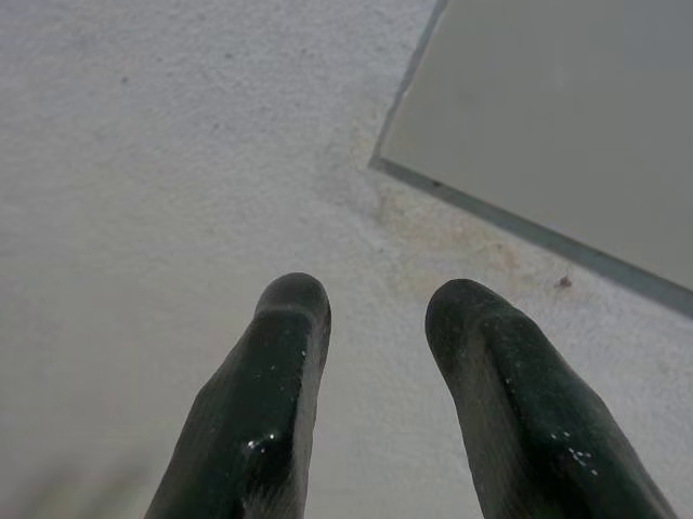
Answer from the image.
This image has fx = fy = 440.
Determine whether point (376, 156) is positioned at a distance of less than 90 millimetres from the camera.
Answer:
No
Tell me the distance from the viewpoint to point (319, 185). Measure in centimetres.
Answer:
Its depth is about 17.5 centimetres.
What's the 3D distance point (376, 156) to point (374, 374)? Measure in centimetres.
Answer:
They're about 10.4 centimetres apart.
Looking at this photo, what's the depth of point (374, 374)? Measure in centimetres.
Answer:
It's 21.0 centimetres away.
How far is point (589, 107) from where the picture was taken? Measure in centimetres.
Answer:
Depth: 14.1 centimetres.
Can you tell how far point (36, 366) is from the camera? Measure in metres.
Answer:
Estimated at 0.255 metres.
